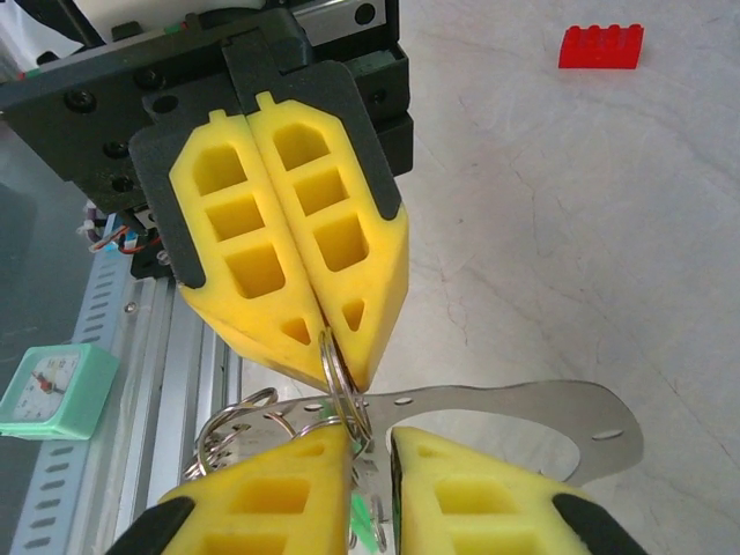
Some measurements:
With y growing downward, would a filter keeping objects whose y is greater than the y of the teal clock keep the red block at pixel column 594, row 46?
no
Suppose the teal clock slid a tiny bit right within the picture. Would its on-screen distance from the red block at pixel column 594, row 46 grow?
no
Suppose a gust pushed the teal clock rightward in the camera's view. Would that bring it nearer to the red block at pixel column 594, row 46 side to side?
yes
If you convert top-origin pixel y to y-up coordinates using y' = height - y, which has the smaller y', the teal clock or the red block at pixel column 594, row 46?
the teal clock
